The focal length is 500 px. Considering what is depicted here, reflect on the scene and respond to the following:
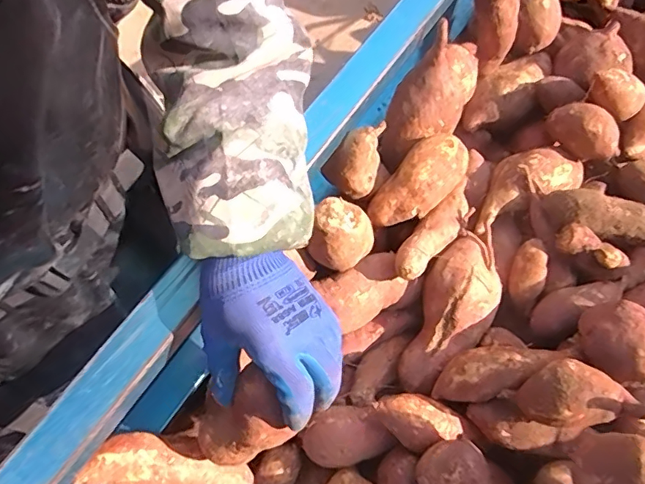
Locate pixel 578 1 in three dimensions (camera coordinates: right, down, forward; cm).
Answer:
(37.5, -35.1, 70.8)

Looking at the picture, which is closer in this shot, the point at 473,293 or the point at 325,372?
the point at 325,372

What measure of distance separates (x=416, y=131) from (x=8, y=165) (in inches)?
17.65

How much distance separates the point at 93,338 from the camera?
0.447m

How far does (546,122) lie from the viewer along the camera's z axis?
0.608 meters

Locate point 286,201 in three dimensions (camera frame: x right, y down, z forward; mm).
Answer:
(-26, -30, 365)

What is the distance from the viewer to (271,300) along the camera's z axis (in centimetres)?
35.5

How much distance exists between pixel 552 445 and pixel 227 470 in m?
0.309

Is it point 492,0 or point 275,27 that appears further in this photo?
point 492,0

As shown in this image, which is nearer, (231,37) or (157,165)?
(231,37)

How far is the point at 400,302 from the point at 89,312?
1.031ft

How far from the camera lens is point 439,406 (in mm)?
482

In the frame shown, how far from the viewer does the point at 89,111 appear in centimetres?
28.3

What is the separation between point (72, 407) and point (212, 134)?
0.724ft

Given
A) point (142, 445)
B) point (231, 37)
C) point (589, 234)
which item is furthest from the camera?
point (589, 234)

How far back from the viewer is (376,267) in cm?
53.8

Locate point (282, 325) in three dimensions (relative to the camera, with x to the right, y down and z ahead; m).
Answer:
(-0.027, 0.058, 0.348)

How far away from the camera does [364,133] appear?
0.481 metres

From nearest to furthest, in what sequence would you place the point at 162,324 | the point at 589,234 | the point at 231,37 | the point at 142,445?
the point at 231,37
the point at 162,324
the point at 142,445
the point at 589,234

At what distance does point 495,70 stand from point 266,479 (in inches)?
22.61

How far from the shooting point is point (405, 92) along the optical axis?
572 millimetres

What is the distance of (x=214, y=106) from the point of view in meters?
0.355

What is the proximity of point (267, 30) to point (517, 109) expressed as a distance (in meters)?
0.419
